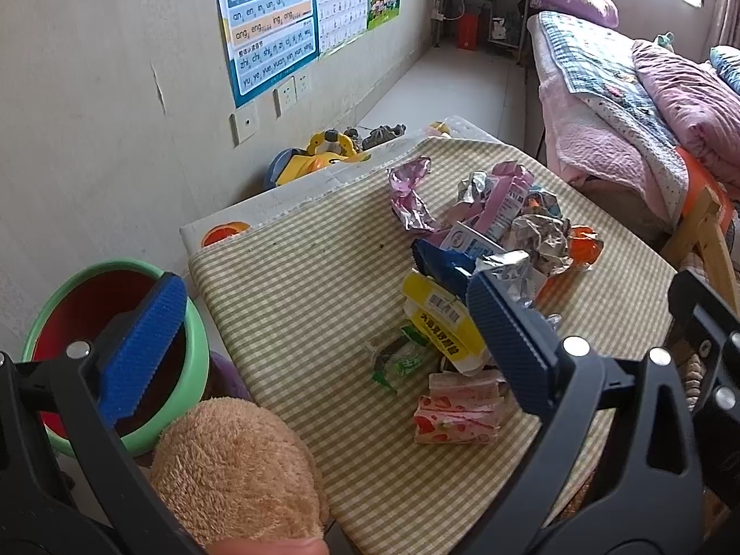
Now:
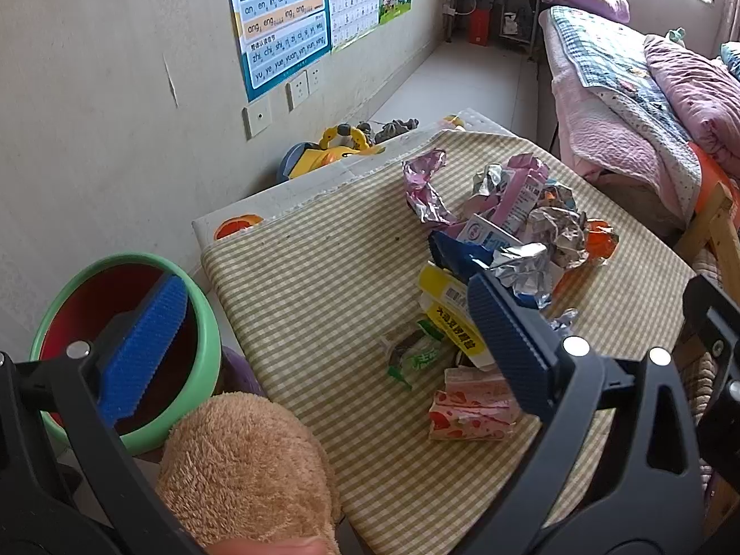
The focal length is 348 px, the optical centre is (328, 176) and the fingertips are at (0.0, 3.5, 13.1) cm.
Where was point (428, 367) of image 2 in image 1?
[413, 372]
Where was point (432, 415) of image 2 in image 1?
[417, 420]
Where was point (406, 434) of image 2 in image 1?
[392, 437]
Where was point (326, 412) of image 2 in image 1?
[313, 417]
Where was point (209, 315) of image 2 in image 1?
[197, 321]
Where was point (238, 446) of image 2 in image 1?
[226, 449]
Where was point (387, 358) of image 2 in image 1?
[372, 364]
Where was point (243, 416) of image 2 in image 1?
[231, 421]
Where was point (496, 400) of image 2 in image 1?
[480, 404]
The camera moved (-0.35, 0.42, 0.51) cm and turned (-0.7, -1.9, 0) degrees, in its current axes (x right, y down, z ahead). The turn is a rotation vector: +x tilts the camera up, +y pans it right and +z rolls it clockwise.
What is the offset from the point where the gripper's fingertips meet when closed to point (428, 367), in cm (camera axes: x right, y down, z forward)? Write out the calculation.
Match in image 1: (413, 372)
Lens distortion: too large to triangulate
Depth by eye ≈ 27.7 cm
Right of the camera ≈ 9.3 cm
Down from the camera ≈ 17.7 cm
From the fingertips = (right, down, depth) - fingertips = (9.3, 17.7, 27.7) - (0.0, 3.5, 13.1) = (9.3, 14.2, 14.6) cm
If I closed now, would that point be between the fingertips? no
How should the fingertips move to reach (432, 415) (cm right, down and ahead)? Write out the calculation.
Match in image 1: (417, 420)
Lens distortion: too large to triangulate
Depth by eye ≈ 22.3 cm
Right of the camera ≈ 8.5 cm
Down from the camera ≈ 19.4 cm
From the fingertips = (right, down, depth) - fingertips = (8.5, 19.4, 22.3) - (0.0, 3.5, 13.1) = (8.5, 15.9, 9.2) cm
If I closed now, would that point be between the fingertips? no
